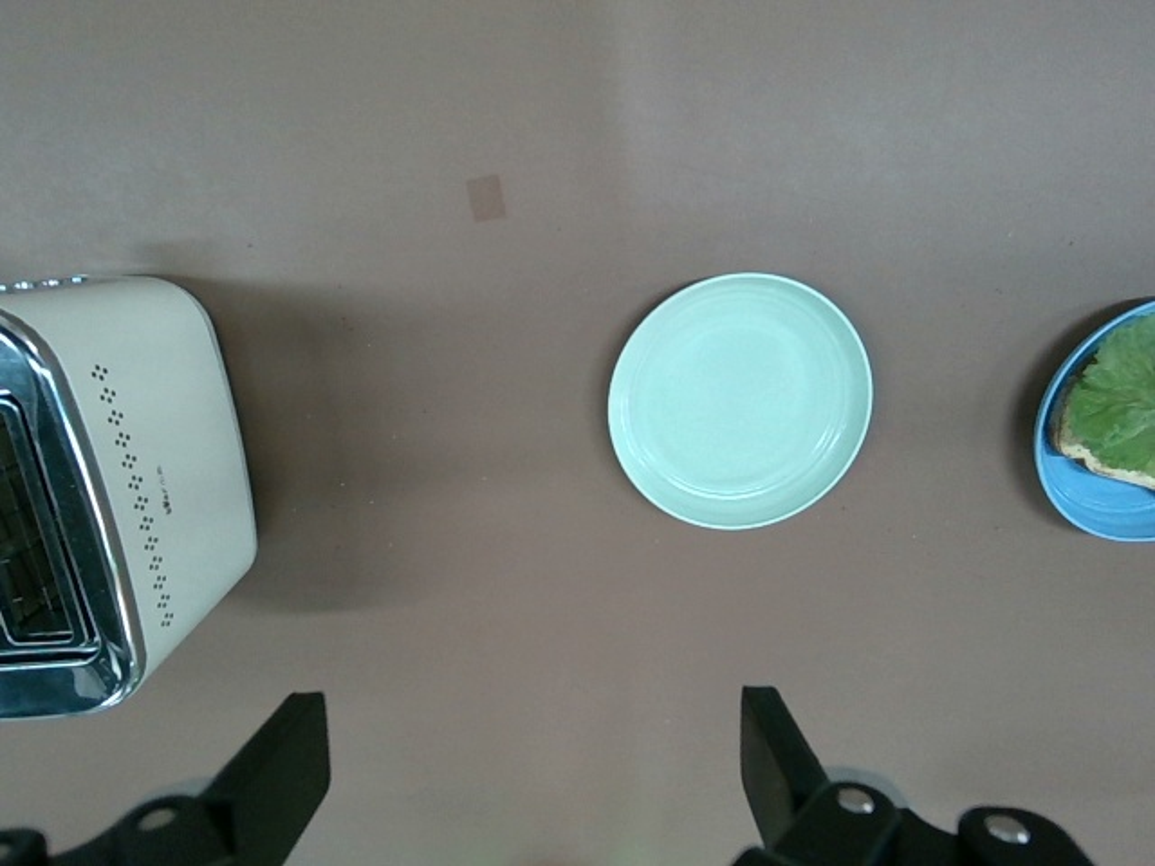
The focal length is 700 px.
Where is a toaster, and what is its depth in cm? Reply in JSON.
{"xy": [127, 504], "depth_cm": 39.9}
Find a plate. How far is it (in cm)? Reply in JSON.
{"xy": [740, 386], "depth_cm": 53.8}
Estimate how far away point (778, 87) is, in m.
0.481
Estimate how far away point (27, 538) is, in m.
0.387
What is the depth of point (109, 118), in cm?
48.4
